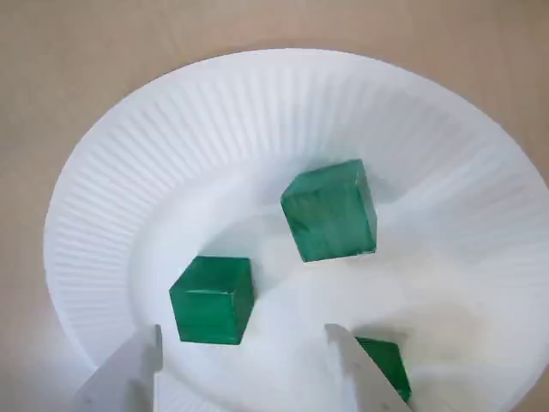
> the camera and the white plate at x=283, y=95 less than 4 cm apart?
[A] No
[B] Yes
A
